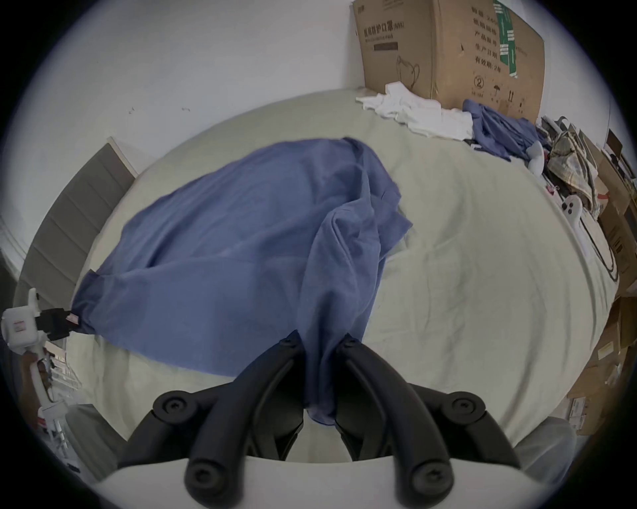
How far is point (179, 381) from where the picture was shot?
13.4 cm

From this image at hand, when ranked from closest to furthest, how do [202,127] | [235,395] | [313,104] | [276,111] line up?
[235,395] < [313,104] < [276,111] < [202,127]

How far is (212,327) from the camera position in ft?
0.513

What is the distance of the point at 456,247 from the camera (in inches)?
6.35

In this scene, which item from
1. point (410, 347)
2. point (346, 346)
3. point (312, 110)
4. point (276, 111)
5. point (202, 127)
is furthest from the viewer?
point (202, 127)

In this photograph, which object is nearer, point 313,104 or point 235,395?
point 235,395

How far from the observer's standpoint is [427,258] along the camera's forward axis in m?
0.163

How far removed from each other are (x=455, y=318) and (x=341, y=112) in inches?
20.80

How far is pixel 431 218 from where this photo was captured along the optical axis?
185mm

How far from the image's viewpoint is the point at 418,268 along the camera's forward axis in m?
0.159

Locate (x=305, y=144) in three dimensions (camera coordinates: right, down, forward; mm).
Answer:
(-19, -172, 261)

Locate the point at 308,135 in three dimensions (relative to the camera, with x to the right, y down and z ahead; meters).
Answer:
(-0.021, -0.254, 0.348)

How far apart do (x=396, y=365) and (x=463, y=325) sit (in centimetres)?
6.8

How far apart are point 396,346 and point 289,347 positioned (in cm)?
9.1

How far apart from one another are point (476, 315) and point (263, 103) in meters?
1.092

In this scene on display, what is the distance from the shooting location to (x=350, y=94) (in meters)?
0.570

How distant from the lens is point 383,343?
0.437 feet

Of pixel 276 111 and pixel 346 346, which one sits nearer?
pixel 346 346

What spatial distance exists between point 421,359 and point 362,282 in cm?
8.0

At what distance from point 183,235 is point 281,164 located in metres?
0.181

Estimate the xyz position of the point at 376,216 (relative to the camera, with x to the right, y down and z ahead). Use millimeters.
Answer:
(57, -37, 176)

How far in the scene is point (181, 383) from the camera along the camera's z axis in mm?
133
